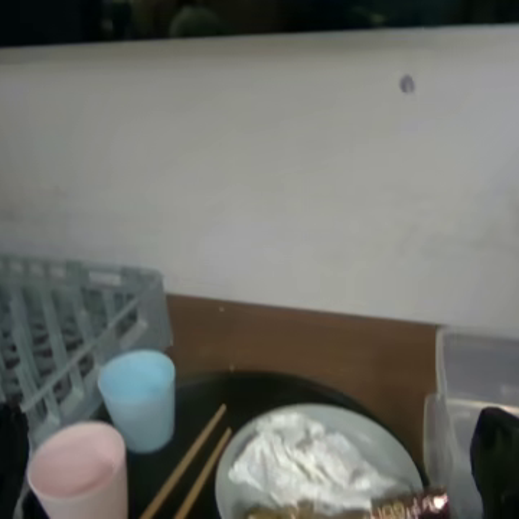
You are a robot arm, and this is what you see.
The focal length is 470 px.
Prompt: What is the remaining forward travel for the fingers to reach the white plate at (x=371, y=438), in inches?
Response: Roughly 11.2 in.

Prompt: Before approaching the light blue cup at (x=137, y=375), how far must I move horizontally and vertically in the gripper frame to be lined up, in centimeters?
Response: Aligning the claw with the light blue cup at (x=137, y=375) in gripper coordinates takes 11.7 cm left and 24.5 cm down.

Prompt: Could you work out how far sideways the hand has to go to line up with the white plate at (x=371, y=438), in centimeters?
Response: Maybe 12.4 cm right.

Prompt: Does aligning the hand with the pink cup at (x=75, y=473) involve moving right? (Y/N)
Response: N

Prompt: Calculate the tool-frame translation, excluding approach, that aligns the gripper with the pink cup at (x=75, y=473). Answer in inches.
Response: The alignment correction needed for the pink cup at (x=75, y=473) in the end effector's frame is 5.8 in left and 10.2 in down.

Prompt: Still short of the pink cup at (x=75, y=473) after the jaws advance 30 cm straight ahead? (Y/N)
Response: N

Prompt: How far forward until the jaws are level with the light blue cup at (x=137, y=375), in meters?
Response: The light blue cup at (x=137, y=375) is 0.323 m ahead.

